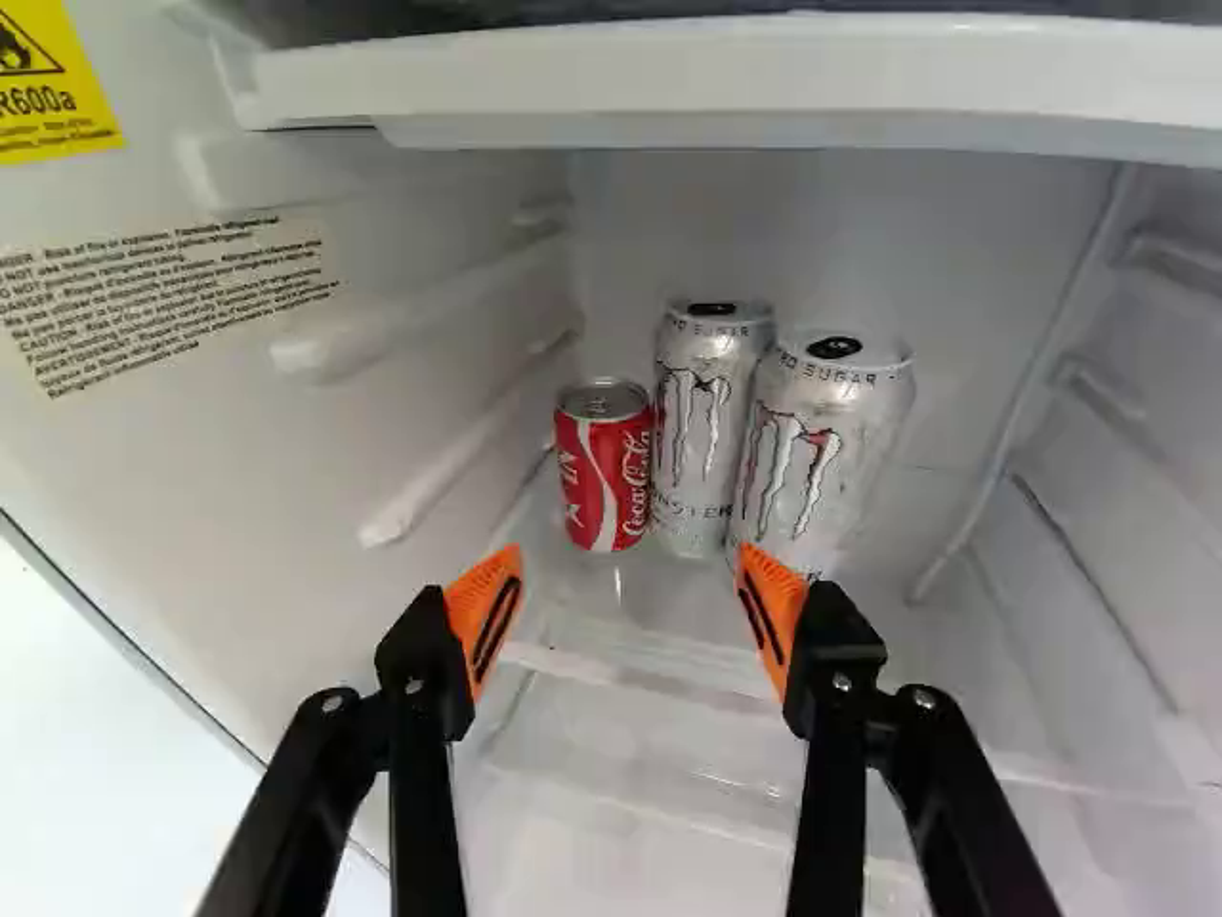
<question>After img = np.flipud(img), which side of the silver can at (833, 392) is the red can at (604, 419) on, right or left?</question>
<answer>Left</answer>
<question>In the camera view, does sliding the silver can at (833, 392) away from the red can at (604, 419) mean moving it right or left?</question>
<answer>Right</answer>
<question>If this photo were printed as a transparency, would the fridge at (302, 314) appear on the right or left when viewed face-up?</question>
<answer>Left</answer>
